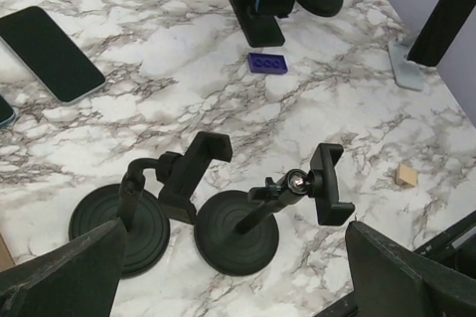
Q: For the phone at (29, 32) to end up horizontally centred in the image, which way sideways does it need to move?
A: Right.
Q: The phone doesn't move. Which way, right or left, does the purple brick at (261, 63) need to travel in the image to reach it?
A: Left.
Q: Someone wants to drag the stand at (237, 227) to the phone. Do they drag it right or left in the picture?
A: Left.
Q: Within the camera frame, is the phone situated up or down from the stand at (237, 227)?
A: Up.
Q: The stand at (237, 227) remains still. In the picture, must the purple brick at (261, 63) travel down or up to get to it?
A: Down.
